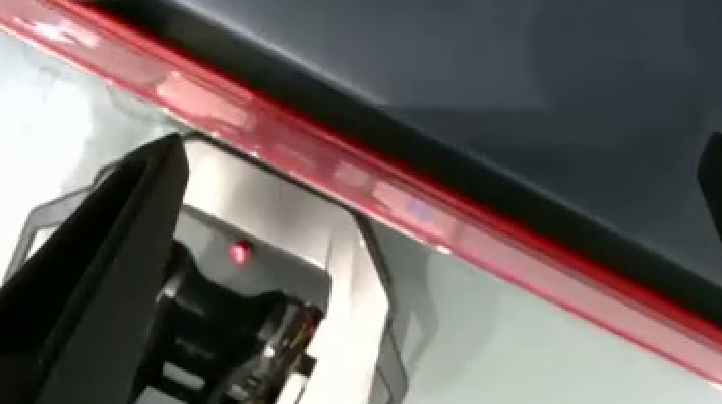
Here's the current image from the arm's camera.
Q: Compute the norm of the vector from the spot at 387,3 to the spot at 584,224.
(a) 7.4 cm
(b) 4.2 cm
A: (a)
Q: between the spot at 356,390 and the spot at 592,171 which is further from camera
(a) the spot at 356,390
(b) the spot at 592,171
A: (a)
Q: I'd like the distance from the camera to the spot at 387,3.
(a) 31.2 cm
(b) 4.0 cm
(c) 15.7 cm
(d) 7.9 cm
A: (c)
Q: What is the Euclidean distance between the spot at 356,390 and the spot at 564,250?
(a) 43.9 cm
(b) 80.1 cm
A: (b)
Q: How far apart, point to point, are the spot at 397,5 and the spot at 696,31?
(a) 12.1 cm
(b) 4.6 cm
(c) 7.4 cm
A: (c)
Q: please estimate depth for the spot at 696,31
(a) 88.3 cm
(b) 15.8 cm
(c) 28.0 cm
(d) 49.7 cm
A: (b)
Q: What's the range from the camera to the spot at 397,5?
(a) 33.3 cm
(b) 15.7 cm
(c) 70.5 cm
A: (b)
